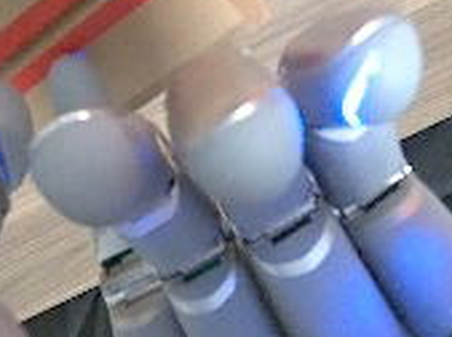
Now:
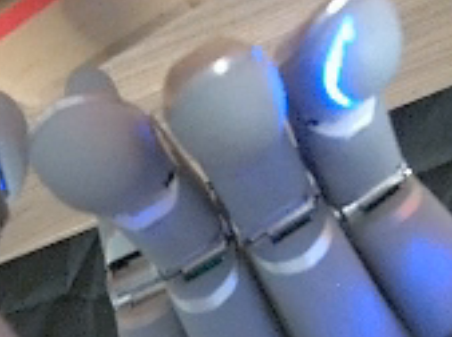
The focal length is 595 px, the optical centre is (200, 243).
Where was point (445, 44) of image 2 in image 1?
[444, 75]
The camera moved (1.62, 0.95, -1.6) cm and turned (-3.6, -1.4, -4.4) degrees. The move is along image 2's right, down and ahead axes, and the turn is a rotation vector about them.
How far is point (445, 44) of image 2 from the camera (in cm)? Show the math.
Match in image 1: (444, 75)
Lens distortion: small, but non-square pixels can throw off triangulation
Depth by eye ~ 42.2 cm
